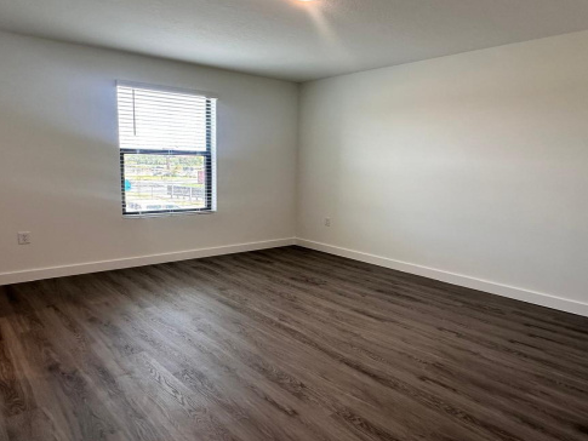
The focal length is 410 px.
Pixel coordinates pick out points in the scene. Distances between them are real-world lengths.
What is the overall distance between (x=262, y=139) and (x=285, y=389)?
377 cm

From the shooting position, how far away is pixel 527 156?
3471 millimetres

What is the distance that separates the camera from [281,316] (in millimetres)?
3287

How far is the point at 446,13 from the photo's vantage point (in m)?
2.78

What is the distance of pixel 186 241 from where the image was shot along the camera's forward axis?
5.06 meters

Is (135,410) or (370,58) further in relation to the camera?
(370,58)

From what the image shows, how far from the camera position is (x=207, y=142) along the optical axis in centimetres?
512

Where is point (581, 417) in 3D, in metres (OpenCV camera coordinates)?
(1.43, 0.97, 1.98)

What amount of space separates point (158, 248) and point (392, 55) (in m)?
3.30

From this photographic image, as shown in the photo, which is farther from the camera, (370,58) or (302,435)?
(370,58)

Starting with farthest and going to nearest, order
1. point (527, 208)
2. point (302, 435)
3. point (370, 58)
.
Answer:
point (370, 58) → point (527, 208) → point (302, 435)

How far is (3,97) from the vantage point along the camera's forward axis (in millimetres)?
3830

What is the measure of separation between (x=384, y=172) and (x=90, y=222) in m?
3.18

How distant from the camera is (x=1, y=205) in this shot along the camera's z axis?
13.0 feet

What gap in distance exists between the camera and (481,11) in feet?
8.86

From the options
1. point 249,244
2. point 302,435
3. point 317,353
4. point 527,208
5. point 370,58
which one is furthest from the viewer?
point 249,244

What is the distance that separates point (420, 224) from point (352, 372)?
7.78ft

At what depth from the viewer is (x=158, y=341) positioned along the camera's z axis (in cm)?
287

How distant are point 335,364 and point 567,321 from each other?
6.63 ft

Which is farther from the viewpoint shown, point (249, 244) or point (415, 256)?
point (249, 244)

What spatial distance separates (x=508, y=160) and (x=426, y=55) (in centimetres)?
131

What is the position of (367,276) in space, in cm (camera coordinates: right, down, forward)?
(82, 60, 443)

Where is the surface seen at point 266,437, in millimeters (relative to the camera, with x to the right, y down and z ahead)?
(-112, 960, 1892)
